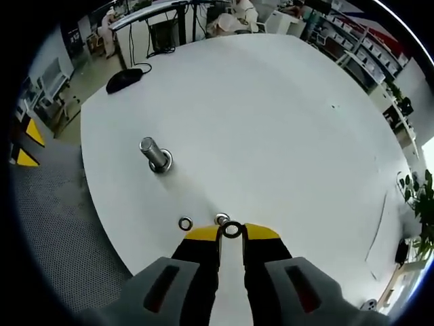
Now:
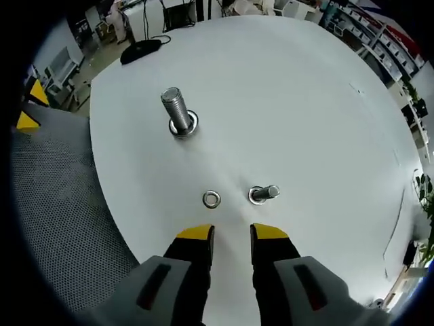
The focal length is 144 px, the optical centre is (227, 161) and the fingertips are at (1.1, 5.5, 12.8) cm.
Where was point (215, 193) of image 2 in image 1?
[189, 218]
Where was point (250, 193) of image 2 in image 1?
[216, 218]
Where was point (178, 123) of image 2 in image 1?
[155, 162]
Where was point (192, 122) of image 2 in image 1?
[168, 160]
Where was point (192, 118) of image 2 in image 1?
[167, 156]
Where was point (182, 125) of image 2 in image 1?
[159, 164]
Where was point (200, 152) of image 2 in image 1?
[176, 185]
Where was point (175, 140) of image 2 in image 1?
[154, 174]
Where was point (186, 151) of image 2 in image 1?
[164, 184]
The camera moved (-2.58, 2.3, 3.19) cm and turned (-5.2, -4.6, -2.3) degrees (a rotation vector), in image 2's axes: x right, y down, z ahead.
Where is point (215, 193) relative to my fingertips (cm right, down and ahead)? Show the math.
Match in image 1: (189, 218)
Lens distortion: too large to triangulate
Estimated depth ≈ 15.1 cm
Right of the camera = (x - centre x) · depth / focal length = (215 - 227) · 15.1 / 144 = -1.3 cm
Down from the camera = (y - centre y) · depth / focal length = (193 - 161) · 15.1 / 144 = 3.4 cm
Offset = (right, down, depth) - fingertips = (-1.3, 3.4, 15.1) - (1.1, 5.5, 12.8) = (-2.4, -2.1, 2.3) cm
Between the fingers? no
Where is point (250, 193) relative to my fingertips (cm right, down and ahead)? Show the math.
Match in image 1: (216, 218)
Lens distortion: small
Corrected for the turn = (216, 218) rotated by (5.2, 4.6, 2.3) degrees = (226, 203)
Parallax in x = 226 - 250 = -24 px
Pixels from centre = 226 - 227 = -1 px
Depth = (focal length · move right - pixels from centre · move ahead) / parallax = (144 · (-2.58) - (-1) · 3.19) / (-24) = (-371.52 - (-3.19)) / (-24) = -368.33 / (-24) = 15.3 cm
Right of the camera = (x - centre x) · depth / focal length = (250 - 227) · 15.3 / 144 = 2.4 cm
Down from the camera = (y - centre y) · depth / focal length = (193 - 161) · 15.3 / 144 = 3.4 cm
Offset = (right, down, depth) - fingertips = (2.4, 3.4, 15.3) - (1.1, 5.5, 12.8) = (1.3, -2.1, 2.5) cm
Between the fingers? no
